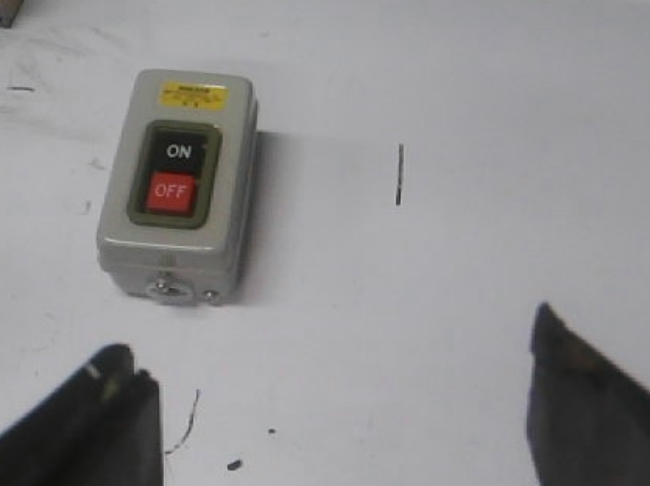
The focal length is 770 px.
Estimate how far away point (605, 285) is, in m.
0.366
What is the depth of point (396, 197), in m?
0.387
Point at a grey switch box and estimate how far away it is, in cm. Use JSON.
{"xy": [175, 214], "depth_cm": 31.6}
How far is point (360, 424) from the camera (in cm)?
32.6
